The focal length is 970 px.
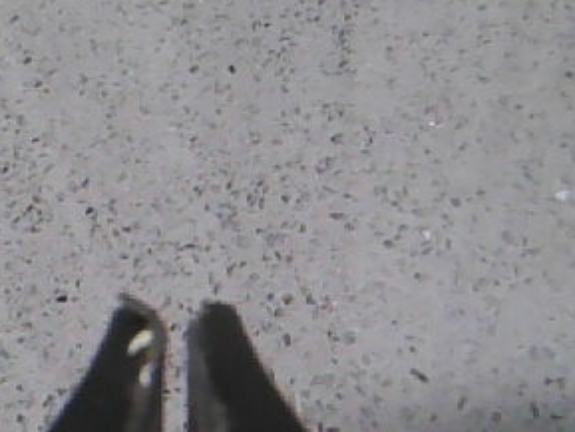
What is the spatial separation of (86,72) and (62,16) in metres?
0.03

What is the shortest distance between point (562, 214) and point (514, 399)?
0.05m

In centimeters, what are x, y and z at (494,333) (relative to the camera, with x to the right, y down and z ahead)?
(4.7, 2.6, 23.7)

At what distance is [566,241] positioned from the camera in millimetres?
250

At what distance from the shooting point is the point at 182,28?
289mm

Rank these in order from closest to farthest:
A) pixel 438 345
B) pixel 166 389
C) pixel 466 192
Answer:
pixel 166 389 < pixel 438 345 < pixel 466 192

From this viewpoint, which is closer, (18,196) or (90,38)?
(18,196)

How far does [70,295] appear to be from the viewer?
0.24 metres

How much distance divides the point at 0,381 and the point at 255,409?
0.16m

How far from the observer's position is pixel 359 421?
0.745 feet

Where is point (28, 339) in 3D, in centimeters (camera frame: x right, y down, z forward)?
(-6.3, 3.0, 23.7)

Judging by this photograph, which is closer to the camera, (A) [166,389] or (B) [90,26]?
(A) [166,389]

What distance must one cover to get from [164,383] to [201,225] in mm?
160

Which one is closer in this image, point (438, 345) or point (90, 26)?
point (438, 345)

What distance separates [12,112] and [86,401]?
0.20 metres

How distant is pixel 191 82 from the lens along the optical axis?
27.8cm

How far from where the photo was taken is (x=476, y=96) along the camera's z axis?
0.27 meters

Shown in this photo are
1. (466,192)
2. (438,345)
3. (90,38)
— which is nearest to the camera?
(438,345)

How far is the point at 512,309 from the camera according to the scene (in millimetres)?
241

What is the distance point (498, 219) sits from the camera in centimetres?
25.3

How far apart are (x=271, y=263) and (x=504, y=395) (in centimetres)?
6.1

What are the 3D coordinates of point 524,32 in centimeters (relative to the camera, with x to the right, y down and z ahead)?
(6.7, -5.3, 28.5)

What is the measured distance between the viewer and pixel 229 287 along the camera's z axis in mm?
244
